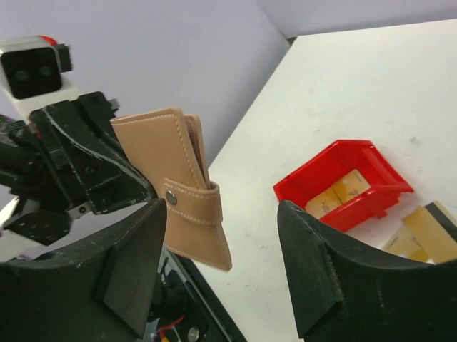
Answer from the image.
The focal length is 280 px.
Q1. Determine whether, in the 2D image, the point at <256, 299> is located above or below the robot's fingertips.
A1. Below

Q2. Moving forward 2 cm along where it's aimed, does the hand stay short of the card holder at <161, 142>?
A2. Yes

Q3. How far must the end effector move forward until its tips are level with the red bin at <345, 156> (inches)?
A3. 9.7 in

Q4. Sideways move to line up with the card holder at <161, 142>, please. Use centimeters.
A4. Left 3.4 cm

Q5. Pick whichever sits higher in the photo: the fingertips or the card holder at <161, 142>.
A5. The card holder at <161, 142>

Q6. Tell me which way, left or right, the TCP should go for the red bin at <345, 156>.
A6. Right

